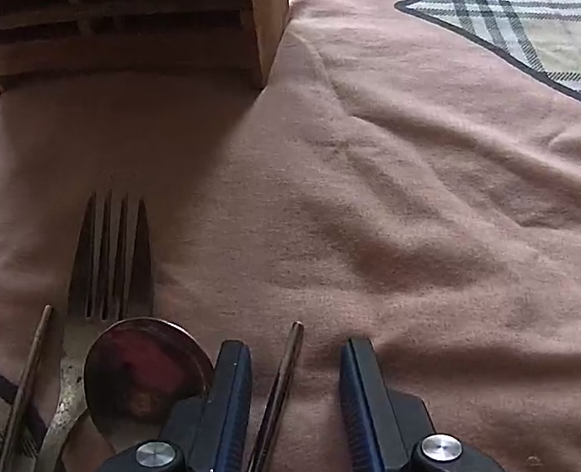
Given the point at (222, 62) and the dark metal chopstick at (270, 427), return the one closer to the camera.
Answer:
The dark metal chopstick at (270, 427), by the look of it.
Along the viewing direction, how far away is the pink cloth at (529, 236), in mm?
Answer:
Close to 141 millimeters.
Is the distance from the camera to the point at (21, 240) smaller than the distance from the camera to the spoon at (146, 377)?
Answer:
No.
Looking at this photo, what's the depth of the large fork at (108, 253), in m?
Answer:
Estimated at 0.150 meters.
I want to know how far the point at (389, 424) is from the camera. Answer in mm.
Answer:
Maybe 85 millimeters.
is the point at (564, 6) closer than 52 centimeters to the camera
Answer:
Yes.
